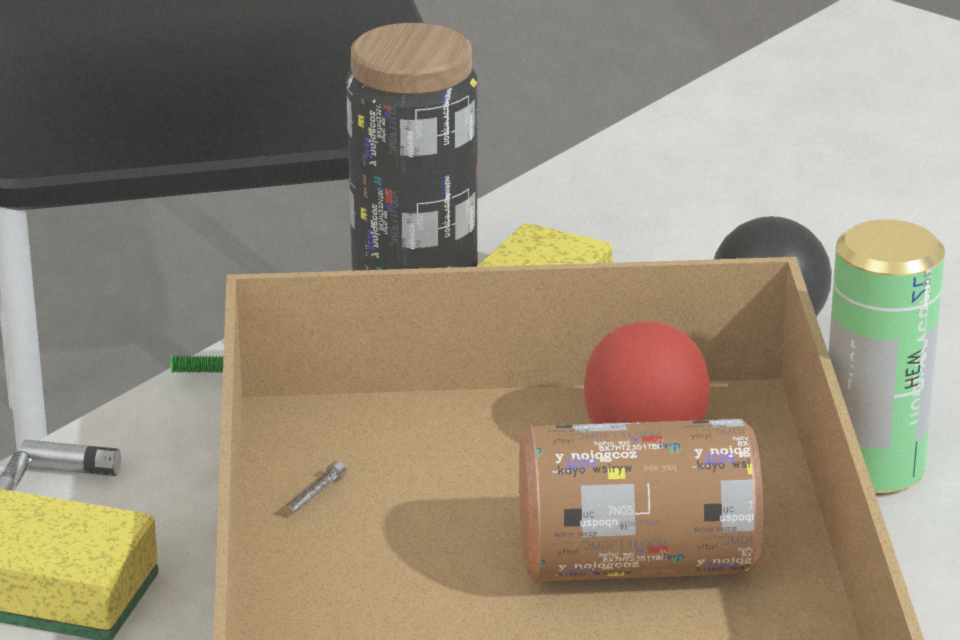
Measured from the camera, the farther of the jar @ (412, 149) and the can @ (640, 500) is the jar.
The actual distance between the battery @ (73, 457) and pixel (468, 21) is close to 7.9 feet.
Comparing how far pixel (314, 364) and pixel (223, 552) are from the camera, the farther is pixel (314, 364).
Of pixel (409, 513) and pixel (306, 159), the one farther from the camera is pixel (306, 159).
Pixel (282, 425) lies at a distance from the jar @ (412, 149) of about 0.6 feet.
